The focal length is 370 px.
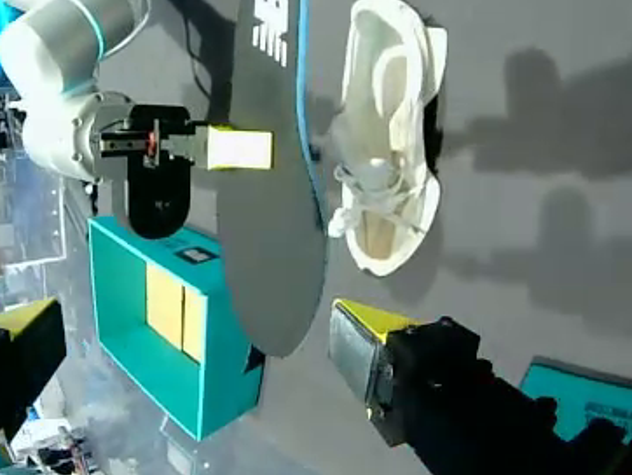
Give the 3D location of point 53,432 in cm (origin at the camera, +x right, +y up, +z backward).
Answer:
(-329.4, -297.8, -369.8)

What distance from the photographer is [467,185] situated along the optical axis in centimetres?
38.7

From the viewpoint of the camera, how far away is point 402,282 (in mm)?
455

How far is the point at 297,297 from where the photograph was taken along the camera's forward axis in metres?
0.224

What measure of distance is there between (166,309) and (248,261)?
598 millimetres

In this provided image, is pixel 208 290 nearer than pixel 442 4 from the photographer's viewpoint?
No

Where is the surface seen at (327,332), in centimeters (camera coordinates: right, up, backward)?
(2.2, -13.9, -53.3)

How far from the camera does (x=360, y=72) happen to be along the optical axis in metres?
0.346

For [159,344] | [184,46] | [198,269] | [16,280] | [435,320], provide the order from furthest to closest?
[16,280], [159,344], [184,46], [198,269], [435,320]

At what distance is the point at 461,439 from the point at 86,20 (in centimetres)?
43.7

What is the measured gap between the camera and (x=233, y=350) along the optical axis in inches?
20.92

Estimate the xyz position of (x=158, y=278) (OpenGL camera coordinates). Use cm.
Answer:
(-33.6, -9.7, -75.1)

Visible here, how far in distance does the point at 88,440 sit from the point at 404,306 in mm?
5634

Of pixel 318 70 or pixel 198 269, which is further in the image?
pixel 198 269

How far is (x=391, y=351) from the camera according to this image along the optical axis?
85 mm

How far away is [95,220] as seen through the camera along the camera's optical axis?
24.38 inches

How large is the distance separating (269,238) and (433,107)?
0.267 meters

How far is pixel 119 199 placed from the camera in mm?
267

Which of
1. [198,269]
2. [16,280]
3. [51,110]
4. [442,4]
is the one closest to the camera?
[51,110]

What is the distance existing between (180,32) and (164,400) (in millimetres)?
693

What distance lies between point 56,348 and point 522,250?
1.355ft

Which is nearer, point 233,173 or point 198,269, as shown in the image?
point 233,173

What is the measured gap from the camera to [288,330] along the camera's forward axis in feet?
0.758
